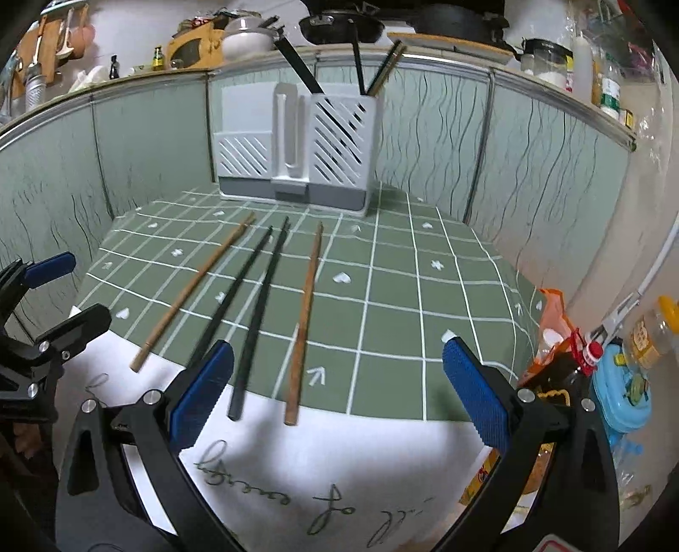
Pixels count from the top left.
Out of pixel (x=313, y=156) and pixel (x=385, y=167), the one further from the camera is pixel (x=385, y=167).
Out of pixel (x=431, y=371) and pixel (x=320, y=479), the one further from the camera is pixel (x=431, y=371).
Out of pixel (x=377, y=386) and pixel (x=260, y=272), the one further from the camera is pixel (x=260, y=272).
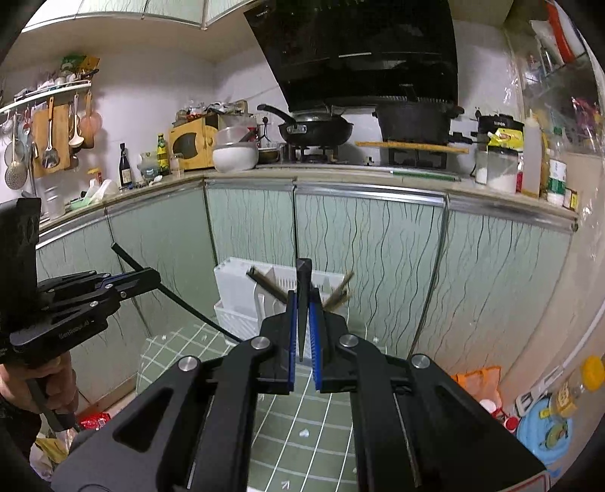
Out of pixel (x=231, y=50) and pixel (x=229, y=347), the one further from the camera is pixel (x=231, y=50).
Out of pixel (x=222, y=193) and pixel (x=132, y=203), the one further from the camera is pixel (x=222, y=193).
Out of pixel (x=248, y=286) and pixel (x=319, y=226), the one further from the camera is pixel (x=319, y=226).
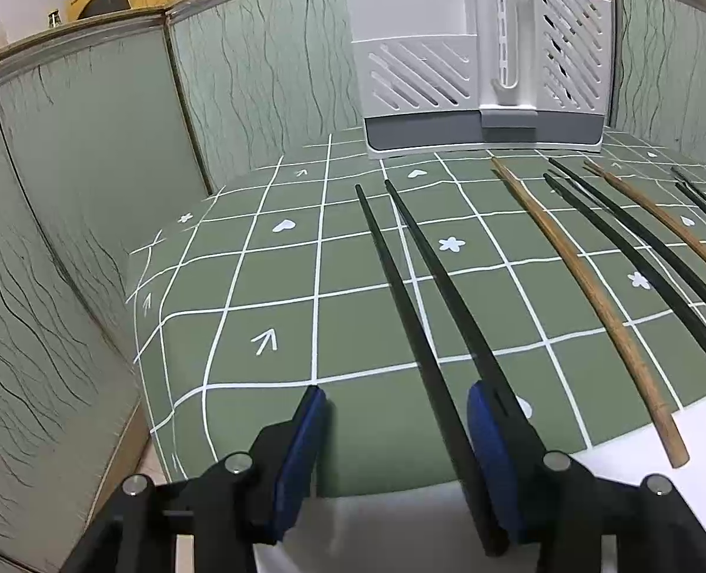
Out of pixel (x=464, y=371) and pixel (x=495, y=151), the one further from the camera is pixel (x=495, y=151).
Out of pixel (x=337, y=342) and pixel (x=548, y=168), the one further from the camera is pixel (x=548, y=168).
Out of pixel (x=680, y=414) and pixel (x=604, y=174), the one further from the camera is pixel (x=604, y=174).
